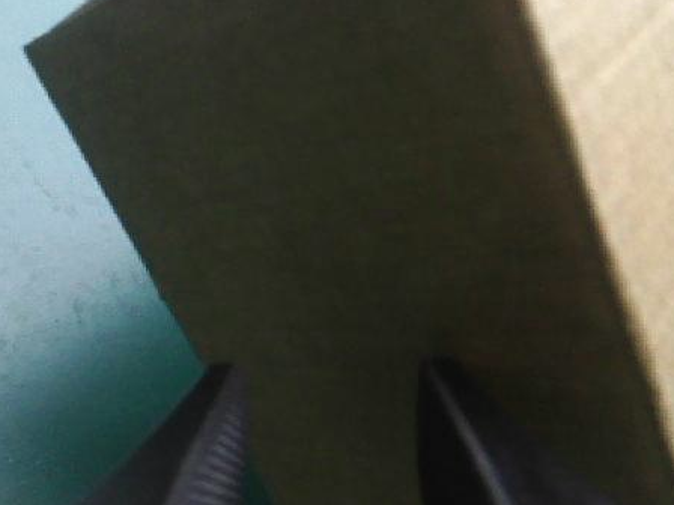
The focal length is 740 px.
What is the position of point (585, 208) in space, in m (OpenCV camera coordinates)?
(0.031, -0.006, 0.093)

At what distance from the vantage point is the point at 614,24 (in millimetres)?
101

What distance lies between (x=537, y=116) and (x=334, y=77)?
1.17 inches

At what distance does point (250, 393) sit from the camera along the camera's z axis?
16.2cm

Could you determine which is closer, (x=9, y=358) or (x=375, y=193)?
(x=375, y=193)

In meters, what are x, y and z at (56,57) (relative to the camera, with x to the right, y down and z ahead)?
(-0.055, -0.038, 0.143)

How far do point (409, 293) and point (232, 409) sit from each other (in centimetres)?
3.3

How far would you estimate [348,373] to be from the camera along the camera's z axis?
13.8cm

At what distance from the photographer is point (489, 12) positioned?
0.09m

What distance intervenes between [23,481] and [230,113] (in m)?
0.23

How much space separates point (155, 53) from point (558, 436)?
8.9cm

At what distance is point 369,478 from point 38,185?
251 millimetres

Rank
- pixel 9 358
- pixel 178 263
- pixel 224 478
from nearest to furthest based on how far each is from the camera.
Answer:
pixel 224 478 < pixel 178 263 < pixel 9 358

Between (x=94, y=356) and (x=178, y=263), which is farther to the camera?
(x=94, y=356)

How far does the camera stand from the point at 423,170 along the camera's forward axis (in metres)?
0.10

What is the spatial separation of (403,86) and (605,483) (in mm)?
65

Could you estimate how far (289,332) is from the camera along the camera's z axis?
14.3cm

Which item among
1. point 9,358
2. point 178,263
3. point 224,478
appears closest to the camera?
point 224,478

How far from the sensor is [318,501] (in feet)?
0.56

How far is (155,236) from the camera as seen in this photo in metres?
0.15

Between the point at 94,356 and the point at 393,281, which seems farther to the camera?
the point at 94,356

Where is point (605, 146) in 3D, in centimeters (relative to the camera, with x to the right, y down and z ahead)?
(3.4, -1.4, 9.6)

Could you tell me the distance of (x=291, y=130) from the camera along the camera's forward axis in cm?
11.5
